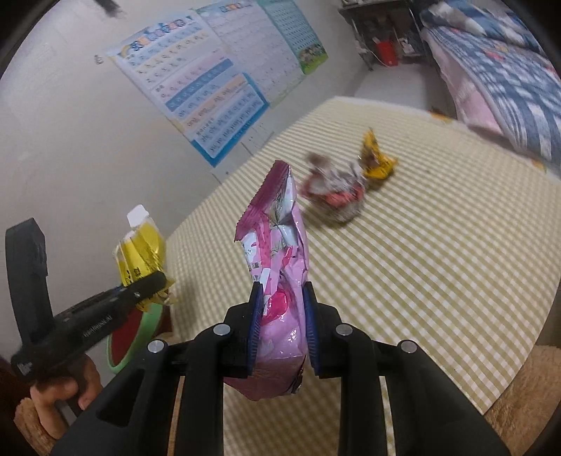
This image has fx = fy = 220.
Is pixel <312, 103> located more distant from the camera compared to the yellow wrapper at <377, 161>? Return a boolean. True
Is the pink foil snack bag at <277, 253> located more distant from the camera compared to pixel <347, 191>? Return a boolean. False
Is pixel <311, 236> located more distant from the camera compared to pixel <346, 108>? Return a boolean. False
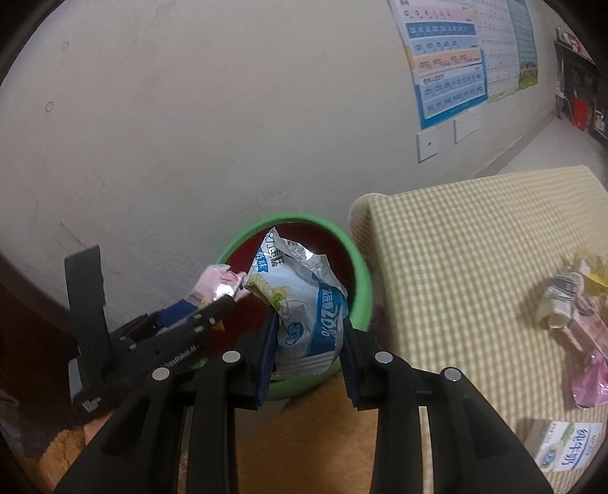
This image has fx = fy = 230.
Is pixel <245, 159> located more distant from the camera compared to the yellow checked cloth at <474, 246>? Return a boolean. True
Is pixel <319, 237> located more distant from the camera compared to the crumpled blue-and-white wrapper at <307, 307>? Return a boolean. True
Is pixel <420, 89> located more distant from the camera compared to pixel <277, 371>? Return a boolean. True
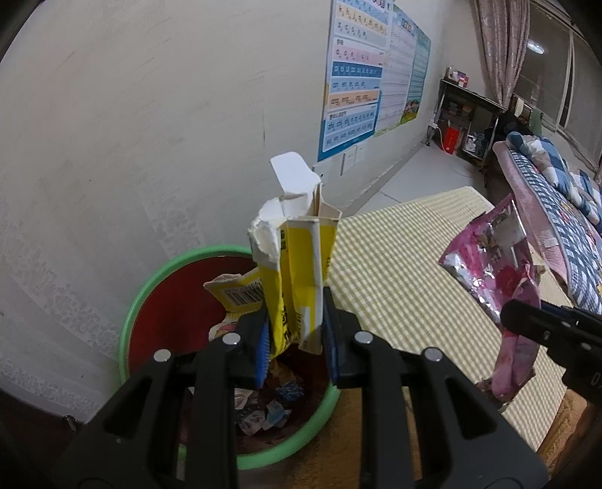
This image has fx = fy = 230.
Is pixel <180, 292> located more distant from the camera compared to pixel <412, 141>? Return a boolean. False
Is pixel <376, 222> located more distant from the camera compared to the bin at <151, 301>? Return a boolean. True
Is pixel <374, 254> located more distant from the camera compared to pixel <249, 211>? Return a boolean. False
